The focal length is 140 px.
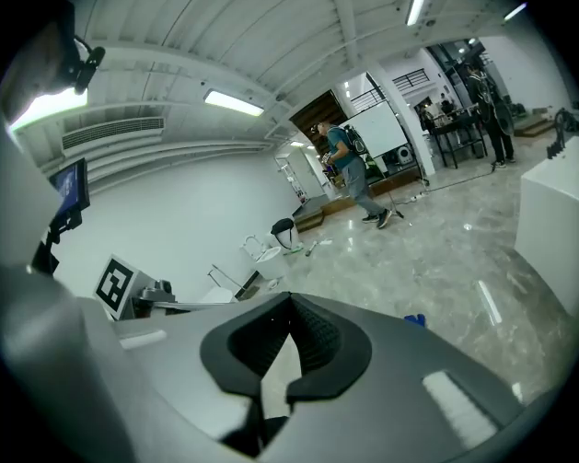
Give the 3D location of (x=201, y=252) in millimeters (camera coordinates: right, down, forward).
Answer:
(-1373, 339, 1949)

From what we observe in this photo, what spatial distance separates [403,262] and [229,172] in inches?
132.71

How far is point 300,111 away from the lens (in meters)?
2.833

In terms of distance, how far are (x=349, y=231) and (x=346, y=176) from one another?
92.8 centimetres

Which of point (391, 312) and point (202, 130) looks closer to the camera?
point (391, 312)

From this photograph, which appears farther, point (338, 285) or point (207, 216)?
point (207, 216)

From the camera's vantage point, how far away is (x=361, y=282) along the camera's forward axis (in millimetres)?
1216

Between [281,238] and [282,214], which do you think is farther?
[282,214]

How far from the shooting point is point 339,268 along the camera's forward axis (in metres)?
1.582

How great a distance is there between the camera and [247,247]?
210.3cm

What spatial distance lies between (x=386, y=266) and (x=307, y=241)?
171.7cm

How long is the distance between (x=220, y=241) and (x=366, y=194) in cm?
242.9

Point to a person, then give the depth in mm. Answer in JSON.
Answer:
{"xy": [351, 169], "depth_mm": 1602}

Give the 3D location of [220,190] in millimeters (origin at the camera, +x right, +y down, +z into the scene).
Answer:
(-1371, -794, 2522)

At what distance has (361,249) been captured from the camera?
1.624 metres

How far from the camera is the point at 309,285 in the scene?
160.0 cm

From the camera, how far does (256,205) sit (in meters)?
3.176

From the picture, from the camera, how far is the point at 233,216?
260.9 cm
